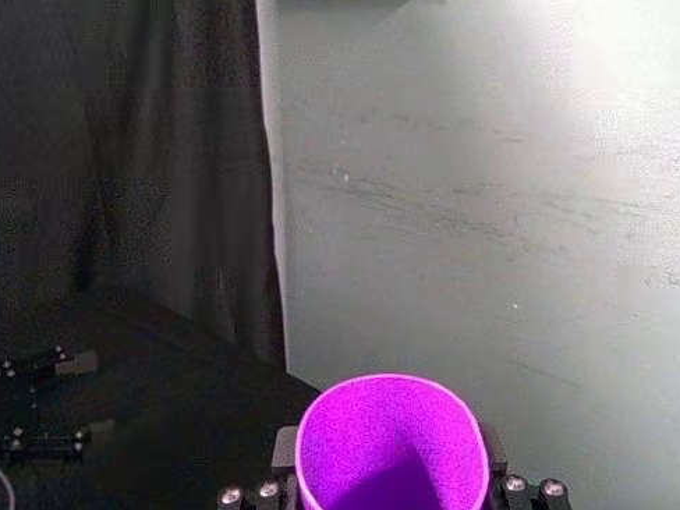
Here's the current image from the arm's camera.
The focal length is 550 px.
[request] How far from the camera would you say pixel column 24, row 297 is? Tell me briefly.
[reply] In camera coordinates, pixel column 24, row 297 has a depth of 859 millimeters.
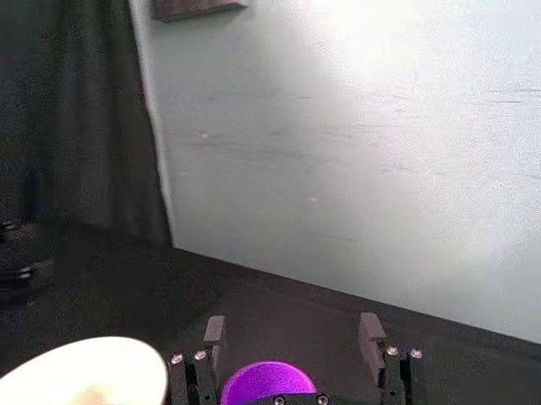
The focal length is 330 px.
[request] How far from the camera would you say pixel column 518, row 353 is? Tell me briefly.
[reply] In camera coordinates, pixel column 518, row 353 has a depth of 368 millimeters.
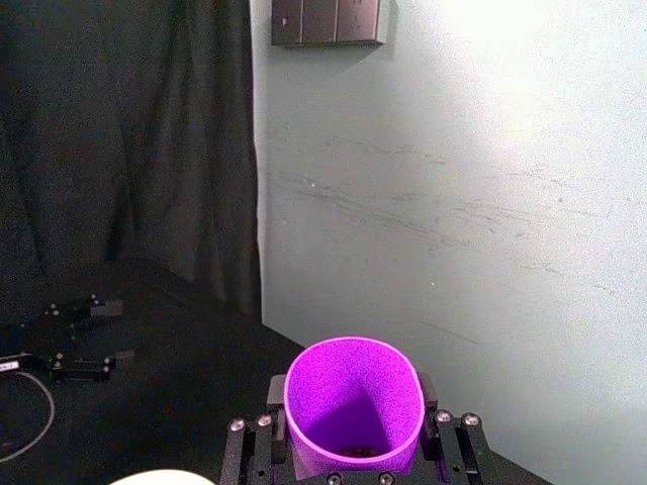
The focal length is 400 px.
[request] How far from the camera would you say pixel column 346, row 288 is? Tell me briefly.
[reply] In camera coordinates, pixel column 346, row 288 has a depth of 918 millimeters.
